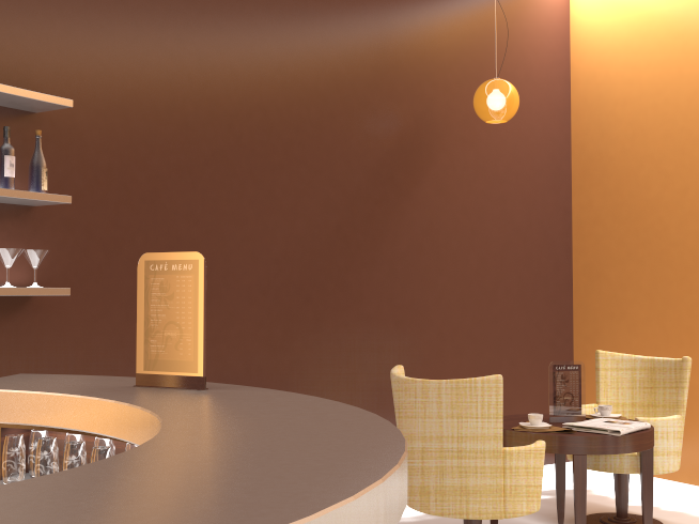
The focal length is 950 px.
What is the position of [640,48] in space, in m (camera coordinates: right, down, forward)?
(2.10, -1.54, 6.86)

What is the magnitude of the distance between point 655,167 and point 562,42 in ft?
4.33

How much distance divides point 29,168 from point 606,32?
4.60 metres

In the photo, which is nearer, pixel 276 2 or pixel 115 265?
pixel 115 265

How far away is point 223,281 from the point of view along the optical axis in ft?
17.8

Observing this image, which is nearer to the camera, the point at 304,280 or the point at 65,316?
the point at 65,316

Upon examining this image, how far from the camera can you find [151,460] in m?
1.65

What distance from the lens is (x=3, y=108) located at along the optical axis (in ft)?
14.1

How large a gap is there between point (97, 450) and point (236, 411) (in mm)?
485

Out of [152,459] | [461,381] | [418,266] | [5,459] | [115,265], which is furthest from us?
[418,266]

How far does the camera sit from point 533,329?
7121 millimetres

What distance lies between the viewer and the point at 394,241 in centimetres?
636

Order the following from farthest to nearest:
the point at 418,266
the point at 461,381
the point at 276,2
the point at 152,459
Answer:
the point at 418,266, the point at 276,2, the point at 461,381, the point at 152,459

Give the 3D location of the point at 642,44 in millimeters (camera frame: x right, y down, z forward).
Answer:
(2106, -1562, 6839)

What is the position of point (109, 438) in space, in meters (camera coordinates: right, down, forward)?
(-0.67, 0.50, 2.65)

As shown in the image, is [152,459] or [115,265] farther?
[115,265]

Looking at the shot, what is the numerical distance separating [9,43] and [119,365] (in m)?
1.68

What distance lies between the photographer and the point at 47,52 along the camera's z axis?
14.9 feet

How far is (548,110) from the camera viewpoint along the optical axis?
7.27m

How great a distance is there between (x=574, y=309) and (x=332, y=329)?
7.47ft

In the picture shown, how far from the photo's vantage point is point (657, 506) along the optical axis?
20.5ft

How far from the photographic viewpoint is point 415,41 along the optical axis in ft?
21.4

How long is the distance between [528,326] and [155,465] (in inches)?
226
